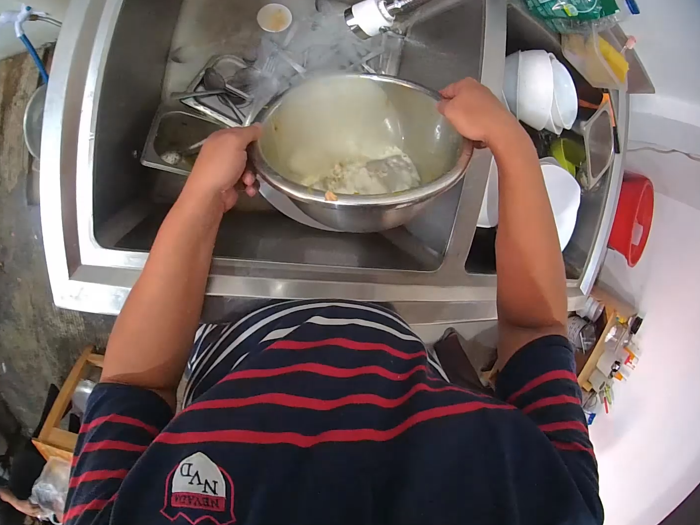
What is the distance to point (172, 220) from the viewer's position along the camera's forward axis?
263 mm

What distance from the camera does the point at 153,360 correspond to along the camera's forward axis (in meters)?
0.246

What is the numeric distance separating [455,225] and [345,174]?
18.5 centimetres

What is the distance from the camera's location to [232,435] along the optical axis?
0.171 metres

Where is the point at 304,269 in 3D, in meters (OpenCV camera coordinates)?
(-0.058, 0.009, 0.390)

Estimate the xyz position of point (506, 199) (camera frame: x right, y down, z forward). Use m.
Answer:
(0.172, -0.066, 0.296)

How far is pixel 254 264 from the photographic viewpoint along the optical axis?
36.7 cm

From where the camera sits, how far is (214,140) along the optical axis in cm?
27.7

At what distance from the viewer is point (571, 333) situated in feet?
5.143

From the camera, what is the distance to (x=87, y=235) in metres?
0.272

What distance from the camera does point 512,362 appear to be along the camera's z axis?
311 millimetres

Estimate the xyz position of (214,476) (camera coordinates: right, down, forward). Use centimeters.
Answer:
(-7.9, 13.4, 14.1)

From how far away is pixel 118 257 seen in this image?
0.298 meters
